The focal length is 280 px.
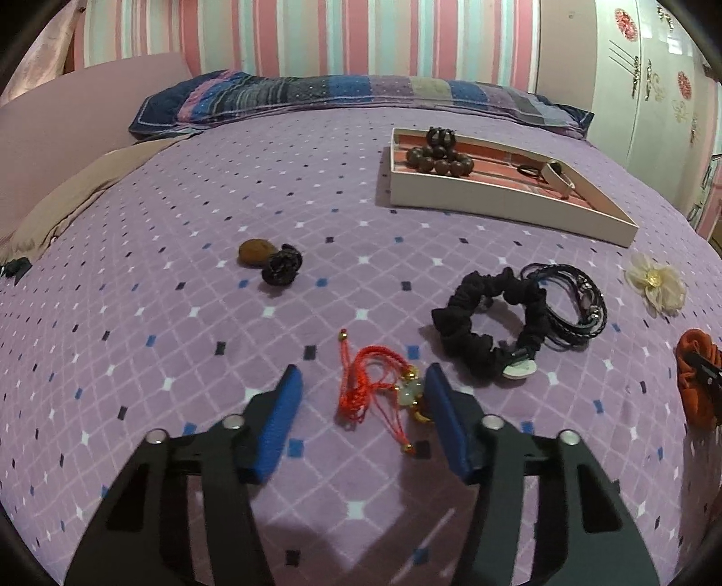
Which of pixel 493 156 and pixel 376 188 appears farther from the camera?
pixel 493 156

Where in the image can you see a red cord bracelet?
[375,392]

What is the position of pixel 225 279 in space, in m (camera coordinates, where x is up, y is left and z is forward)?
(0.012, 0.096, 0.180)

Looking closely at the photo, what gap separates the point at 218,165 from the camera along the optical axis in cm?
41.7

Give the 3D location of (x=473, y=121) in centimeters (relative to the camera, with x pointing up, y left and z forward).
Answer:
(58.3, -37.4, 74.1)

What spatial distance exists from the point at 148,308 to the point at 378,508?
19.3 centimetres

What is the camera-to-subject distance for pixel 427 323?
0.155 m

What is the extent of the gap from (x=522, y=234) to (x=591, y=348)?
133mm

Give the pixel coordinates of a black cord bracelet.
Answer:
(573,311)

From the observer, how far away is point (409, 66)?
1229 mm

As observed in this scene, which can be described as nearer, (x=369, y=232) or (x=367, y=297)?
(x=367, y=297)

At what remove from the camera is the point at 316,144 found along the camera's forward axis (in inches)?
18.14

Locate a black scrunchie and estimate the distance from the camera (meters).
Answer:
(456,334), 0.133 meters

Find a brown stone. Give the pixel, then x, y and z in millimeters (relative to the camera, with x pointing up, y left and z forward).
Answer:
(255, 253), at (31, 76, 188)

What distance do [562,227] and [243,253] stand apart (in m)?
0.312

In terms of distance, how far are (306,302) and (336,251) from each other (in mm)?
56

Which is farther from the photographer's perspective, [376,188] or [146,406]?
[376,188]

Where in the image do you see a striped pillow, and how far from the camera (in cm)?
(316, 97), 86.4 cm

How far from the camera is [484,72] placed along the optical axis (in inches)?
47.22

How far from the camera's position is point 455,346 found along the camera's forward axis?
0.436 feet

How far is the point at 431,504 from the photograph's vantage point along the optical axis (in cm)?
8.7

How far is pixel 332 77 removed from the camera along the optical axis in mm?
890
